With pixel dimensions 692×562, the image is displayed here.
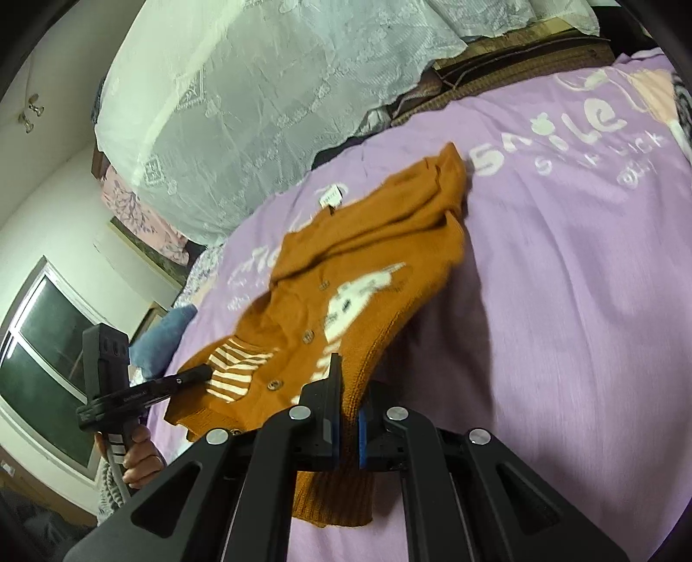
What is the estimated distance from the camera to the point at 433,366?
15.3 centimetres

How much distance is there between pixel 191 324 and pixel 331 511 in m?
0.70

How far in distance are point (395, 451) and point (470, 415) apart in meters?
0.07

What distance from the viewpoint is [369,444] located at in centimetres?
7.1

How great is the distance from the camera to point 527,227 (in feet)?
0.54

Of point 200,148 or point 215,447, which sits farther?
point 200,148

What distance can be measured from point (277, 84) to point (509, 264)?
31.11 inches

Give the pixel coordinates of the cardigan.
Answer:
(380,242)

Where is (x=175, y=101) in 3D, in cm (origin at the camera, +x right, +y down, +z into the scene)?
(-62.3, -69.2, 61.7)

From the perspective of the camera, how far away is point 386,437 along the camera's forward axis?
74 millimetres

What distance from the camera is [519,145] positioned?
0.710 feet

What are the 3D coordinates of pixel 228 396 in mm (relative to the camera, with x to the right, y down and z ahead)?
(-125, 107, 243)

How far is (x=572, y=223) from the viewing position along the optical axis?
0.441 ft

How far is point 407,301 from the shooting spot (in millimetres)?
141

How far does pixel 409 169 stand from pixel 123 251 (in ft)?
7.12

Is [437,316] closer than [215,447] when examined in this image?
No

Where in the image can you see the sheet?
(583,281)

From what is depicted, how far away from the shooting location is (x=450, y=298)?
17.5 centimetres

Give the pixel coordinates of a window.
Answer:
[43, 368]

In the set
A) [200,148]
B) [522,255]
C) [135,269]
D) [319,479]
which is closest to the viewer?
[319,479]
